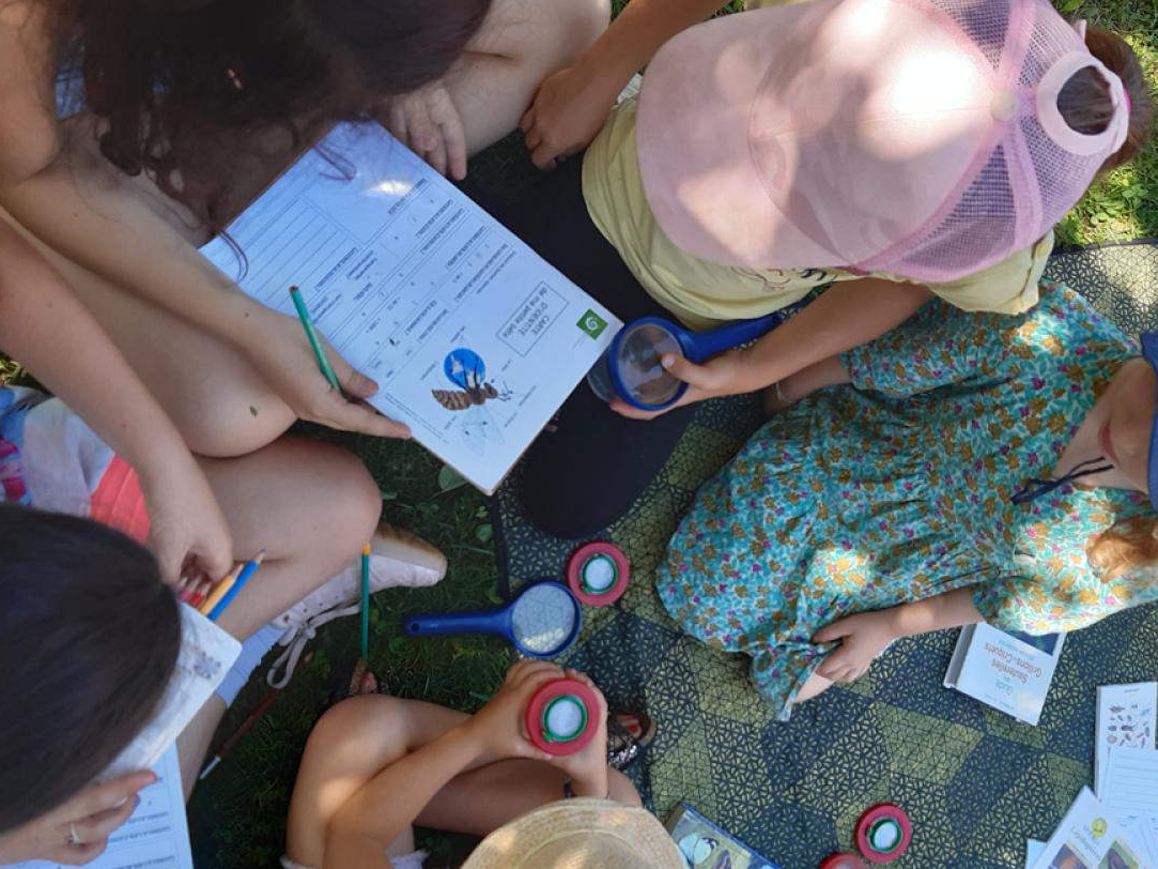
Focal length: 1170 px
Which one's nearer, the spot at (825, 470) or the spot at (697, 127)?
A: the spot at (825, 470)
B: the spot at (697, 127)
B
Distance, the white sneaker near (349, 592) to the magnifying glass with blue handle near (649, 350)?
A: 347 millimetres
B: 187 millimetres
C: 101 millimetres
A
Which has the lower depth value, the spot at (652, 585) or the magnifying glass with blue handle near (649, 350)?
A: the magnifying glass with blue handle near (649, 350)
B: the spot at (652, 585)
A
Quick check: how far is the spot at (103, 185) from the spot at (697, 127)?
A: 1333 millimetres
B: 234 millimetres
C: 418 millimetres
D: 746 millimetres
C
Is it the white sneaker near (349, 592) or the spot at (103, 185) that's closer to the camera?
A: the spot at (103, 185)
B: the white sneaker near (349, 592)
A
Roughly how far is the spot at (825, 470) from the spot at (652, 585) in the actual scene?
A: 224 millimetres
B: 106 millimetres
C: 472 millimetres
A
